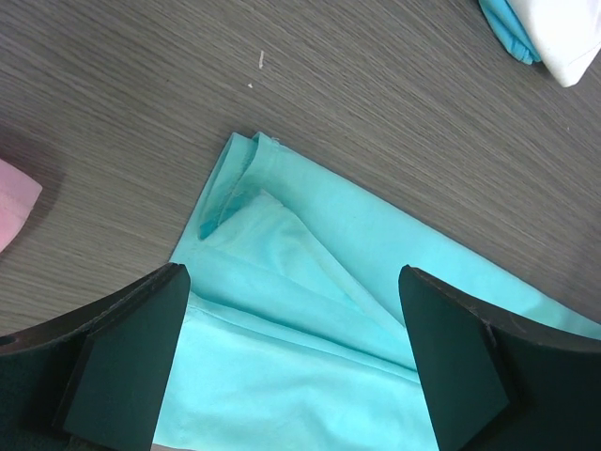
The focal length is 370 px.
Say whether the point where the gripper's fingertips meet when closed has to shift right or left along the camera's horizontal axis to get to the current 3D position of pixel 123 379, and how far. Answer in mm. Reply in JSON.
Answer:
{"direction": "left", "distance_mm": 42}

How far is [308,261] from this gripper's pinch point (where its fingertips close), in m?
0.116

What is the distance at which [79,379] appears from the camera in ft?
0.246

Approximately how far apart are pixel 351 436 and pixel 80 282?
243mm

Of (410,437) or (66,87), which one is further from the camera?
(410,437)

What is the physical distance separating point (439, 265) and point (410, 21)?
0.620 ft

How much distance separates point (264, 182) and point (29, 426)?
0.591ft

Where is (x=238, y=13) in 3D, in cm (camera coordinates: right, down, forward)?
(-3.8, -12.9, 22.1)

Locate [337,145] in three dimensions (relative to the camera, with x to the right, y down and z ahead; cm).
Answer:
(2.5, -5.8, 26.0)

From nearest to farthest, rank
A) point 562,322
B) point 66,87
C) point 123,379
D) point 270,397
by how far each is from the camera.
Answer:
point 123,379
point 66,87
point 270,397
point 562,322

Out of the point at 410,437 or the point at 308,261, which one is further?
the point at 410,437

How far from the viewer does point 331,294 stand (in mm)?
276

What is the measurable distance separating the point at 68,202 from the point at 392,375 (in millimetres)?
273

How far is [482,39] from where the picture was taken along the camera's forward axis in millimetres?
287

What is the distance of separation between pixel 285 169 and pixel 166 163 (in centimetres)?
7.3

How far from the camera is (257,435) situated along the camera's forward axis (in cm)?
27.5

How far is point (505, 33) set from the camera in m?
0.282

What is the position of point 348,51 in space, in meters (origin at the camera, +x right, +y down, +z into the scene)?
(0.032, -0.120, 0.250)

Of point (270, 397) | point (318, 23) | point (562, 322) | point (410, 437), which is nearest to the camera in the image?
point (318, 23)

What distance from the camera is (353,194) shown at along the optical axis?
26.8 centimetres

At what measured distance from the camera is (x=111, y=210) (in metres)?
0.216

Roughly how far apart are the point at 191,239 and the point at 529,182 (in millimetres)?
299

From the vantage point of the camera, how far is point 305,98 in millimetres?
245

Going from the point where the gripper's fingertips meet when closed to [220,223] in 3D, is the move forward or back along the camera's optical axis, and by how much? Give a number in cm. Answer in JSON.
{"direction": "forward", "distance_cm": 8.5}

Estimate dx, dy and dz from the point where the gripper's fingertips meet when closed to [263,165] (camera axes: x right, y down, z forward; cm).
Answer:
(-2.0, -5.6, 7.9)

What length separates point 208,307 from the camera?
0.245 m
